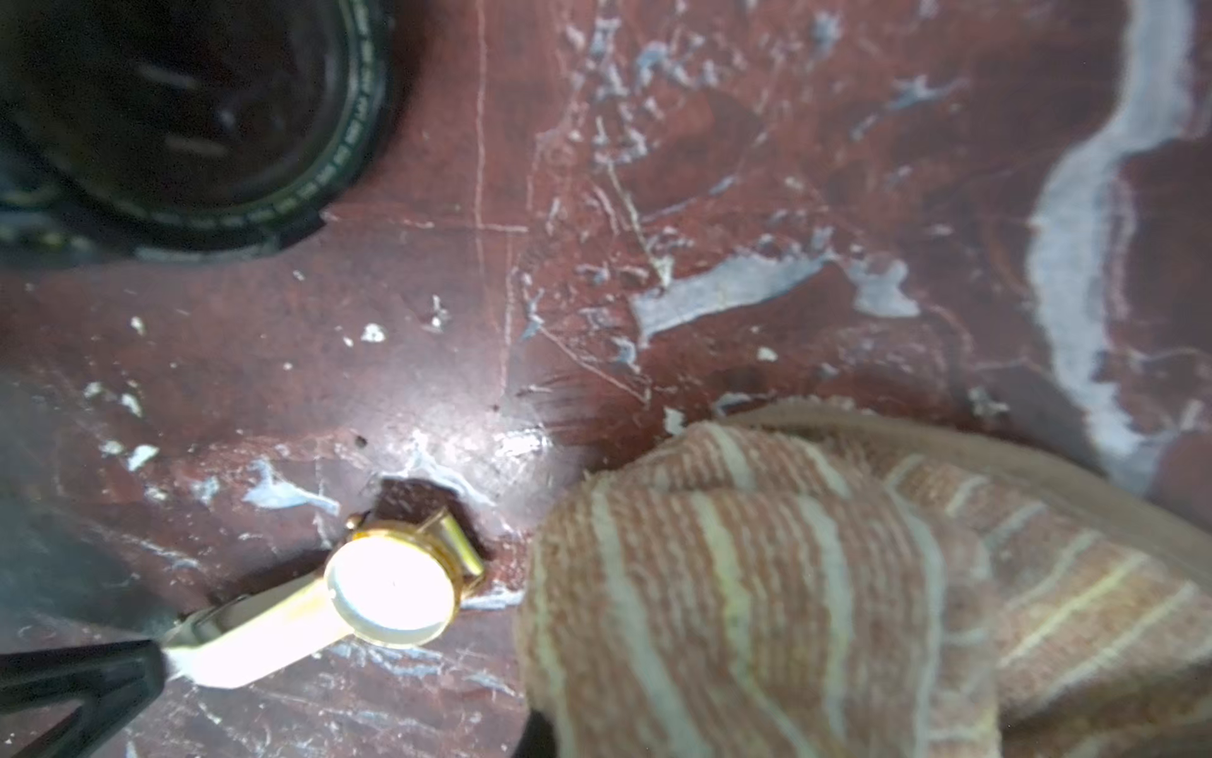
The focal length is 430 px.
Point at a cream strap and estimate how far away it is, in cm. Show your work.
Pixel: (284, 625)
Edges: (241, 601), (270, 673)
Size in the image = √((270 − 241)² + (673 − 601)²) = 78 px
True size ≈ 2.0 cm
Distance from the camera = focal length × true size / size in the image = 430 × 2.0 / 78 = 11.0 cm
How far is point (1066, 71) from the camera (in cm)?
6.2
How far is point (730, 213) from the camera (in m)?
0.073
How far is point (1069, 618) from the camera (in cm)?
7.7
